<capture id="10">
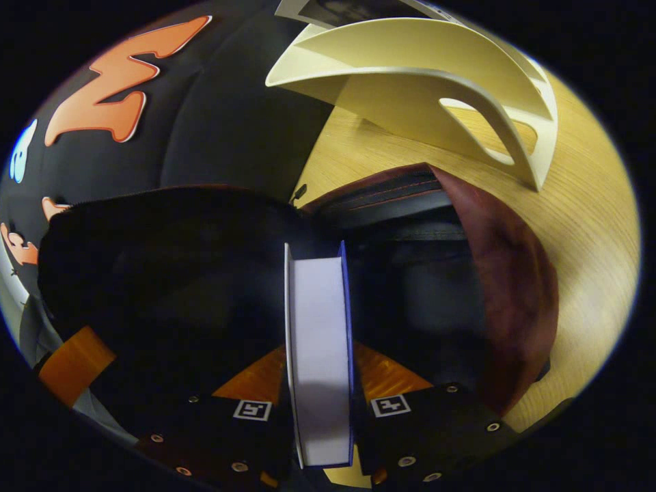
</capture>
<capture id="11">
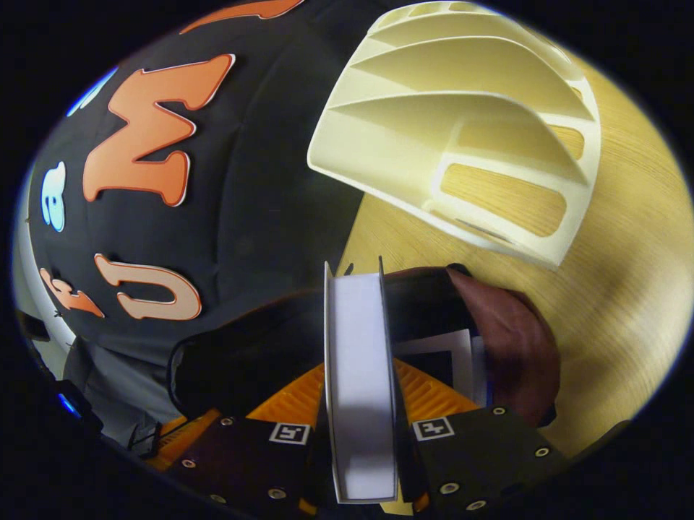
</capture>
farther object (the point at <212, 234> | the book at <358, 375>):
The point at <212, 234>.
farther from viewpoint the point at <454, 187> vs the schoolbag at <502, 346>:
The point at <454, 187>.
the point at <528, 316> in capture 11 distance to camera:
13.2 centimeters.
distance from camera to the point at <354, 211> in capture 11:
53.9 centimeters.
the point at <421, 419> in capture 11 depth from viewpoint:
7.0 centimeters.
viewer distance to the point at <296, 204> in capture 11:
46.4 centimeters.
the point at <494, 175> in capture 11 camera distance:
20.1 centimeters.
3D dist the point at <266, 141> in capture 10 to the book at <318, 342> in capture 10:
43.2 centimeters.
